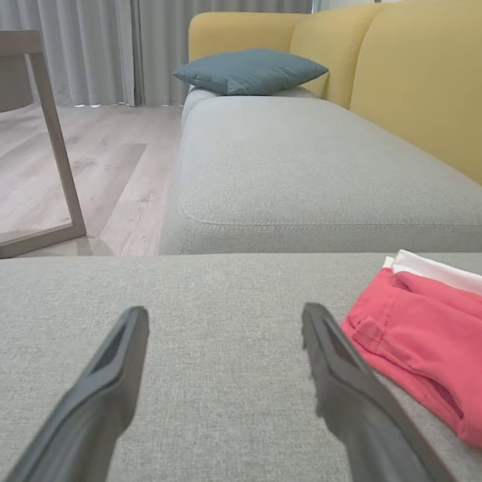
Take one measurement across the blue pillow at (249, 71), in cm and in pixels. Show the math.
True span ≈ 64.2 cm
Edges: (175, 71), (327, 71)
Apparent span = 327 - 175 = 152 px
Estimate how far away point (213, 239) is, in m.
0.546
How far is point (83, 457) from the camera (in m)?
0.067
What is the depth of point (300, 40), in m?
2.161
